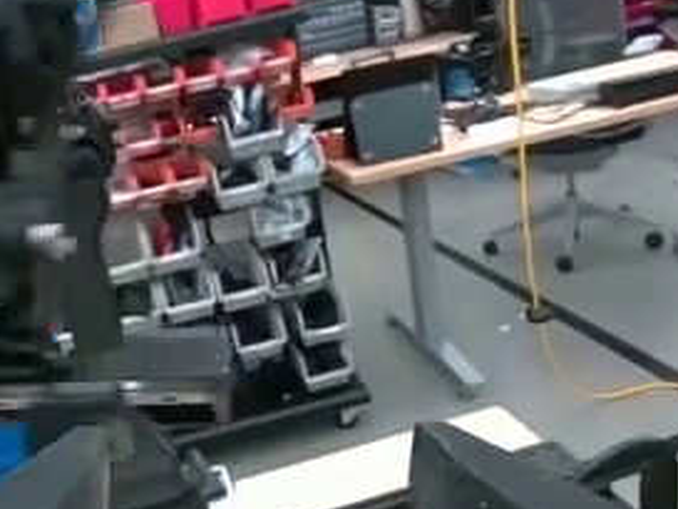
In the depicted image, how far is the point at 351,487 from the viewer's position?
77.3cm

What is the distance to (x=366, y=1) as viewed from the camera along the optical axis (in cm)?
478.4

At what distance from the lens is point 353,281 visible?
354.6 centimetres

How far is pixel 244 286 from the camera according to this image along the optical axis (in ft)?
7.52

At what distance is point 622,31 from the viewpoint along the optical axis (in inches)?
144.55

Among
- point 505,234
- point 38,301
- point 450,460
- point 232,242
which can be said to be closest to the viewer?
point 450,460

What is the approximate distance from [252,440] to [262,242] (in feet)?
1.94

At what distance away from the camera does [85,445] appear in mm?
91

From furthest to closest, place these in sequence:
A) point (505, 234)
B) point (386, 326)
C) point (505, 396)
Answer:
point (505, 234)
point (386, 326)
point (505, 396)

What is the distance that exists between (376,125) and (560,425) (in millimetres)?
974

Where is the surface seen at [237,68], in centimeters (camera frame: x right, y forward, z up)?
(-27.4, 213.3, 48.5)

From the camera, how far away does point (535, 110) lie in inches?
99.75

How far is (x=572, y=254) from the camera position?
138.80 inches

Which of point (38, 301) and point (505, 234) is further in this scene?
point (505, 234)

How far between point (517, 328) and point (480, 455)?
293.9cm

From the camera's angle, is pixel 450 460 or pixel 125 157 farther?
pixel 125 157

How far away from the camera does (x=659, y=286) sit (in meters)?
3.12

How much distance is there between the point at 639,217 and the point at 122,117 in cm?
240.7

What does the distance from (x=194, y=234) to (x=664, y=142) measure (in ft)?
10.90

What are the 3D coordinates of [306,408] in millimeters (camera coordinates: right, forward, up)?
(-100, 2357, -451)

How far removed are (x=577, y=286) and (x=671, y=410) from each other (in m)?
0.90

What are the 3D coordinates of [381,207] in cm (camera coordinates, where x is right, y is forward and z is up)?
(19.5, 434.4, 23.8)

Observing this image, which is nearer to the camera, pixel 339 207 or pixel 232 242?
pixel 232 242
